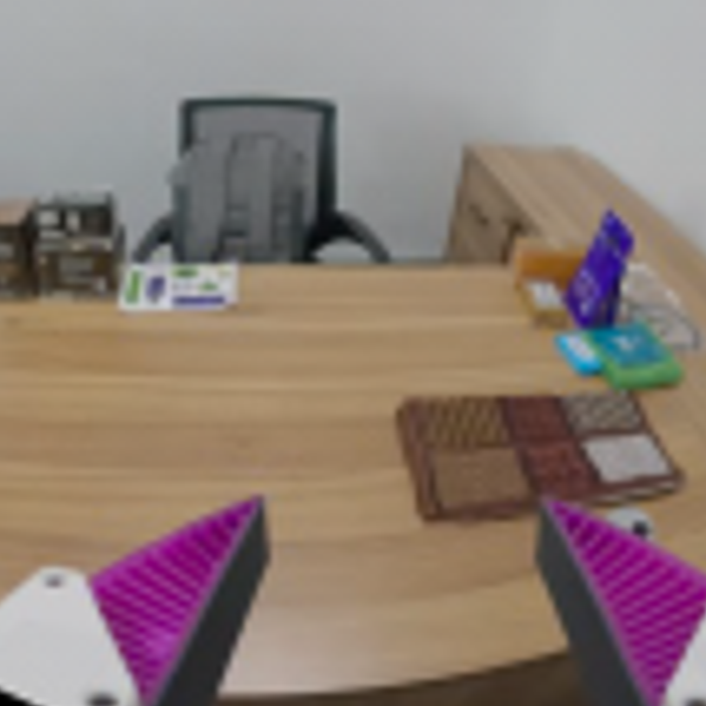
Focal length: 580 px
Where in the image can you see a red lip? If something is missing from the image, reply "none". none
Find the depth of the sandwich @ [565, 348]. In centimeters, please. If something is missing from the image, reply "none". none
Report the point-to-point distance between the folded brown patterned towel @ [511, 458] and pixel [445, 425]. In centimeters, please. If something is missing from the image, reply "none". Around 9.6cm
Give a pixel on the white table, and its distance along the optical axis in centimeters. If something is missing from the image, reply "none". none
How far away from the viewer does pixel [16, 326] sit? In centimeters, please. Around 80.4cm
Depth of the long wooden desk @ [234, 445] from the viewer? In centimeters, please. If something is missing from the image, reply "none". Around 69.0cm
